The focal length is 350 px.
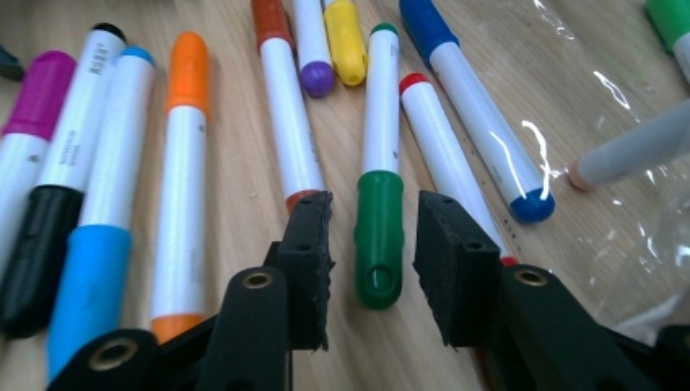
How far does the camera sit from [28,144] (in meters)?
0.125

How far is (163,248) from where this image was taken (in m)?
0.113

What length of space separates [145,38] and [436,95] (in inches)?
5.77

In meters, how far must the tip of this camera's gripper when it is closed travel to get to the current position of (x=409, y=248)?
0.027

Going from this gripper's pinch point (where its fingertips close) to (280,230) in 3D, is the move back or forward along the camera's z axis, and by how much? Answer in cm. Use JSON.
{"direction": "forward", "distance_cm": 1.9}

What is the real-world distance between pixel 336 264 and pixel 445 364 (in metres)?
0.048

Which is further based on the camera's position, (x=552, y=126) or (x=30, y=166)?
(x=552, y=126)

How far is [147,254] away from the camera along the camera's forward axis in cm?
12.4

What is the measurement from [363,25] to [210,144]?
105 mm

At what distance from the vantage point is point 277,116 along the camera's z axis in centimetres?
14.3

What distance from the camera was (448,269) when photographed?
74mm

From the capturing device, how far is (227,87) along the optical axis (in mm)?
164

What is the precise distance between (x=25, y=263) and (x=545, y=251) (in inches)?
6.89

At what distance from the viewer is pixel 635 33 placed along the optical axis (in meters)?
0.199

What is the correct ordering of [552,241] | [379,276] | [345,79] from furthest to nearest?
[345,79]
[552,241]
[379,276]

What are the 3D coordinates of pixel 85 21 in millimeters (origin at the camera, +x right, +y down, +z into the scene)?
(-132, -90, 180)

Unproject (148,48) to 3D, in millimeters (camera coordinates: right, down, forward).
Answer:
(-96, -73, 173)

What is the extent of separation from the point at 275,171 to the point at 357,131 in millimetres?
40

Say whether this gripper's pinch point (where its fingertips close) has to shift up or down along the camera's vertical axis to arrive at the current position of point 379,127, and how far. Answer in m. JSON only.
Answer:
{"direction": "up", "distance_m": 0.036}

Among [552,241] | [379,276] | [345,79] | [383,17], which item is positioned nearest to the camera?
[379,276]

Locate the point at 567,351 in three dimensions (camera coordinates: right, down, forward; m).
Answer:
(0.033, 0.023, 0.051)

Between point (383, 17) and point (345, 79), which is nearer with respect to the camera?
point (345, 79)

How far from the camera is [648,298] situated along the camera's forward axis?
127 millimetres

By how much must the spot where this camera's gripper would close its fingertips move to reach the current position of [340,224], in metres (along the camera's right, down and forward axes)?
(-0.010, 0.002, 0.022)

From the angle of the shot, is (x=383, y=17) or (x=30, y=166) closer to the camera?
(x=30, y=166)

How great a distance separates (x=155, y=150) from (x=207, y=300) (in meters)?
0.068

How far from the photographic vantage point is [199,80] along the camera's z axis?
0.482ft
